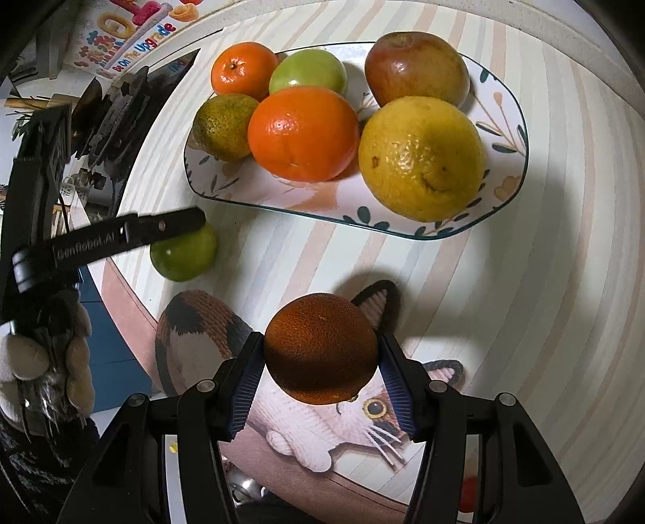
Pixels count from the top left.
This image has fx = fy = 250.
A tight bounding box around the dark brown-orange fruit near (321, 353) must grow to also include the green apple near (184, 254). Which side edge has to be pushed outward, the left or right one?
=> left
A caption banner slides in from one edge of the photo. From which edge, bottom or top, must it come to cover the green apple near (184, 254) before the dark brown-orange fruit near (321, 353)?
=> top
If the dark brown-orange fruit near (321, 353) tows the green apple near (184, 254) behind it, which way is the pair heading in the image, left or right?
=> right
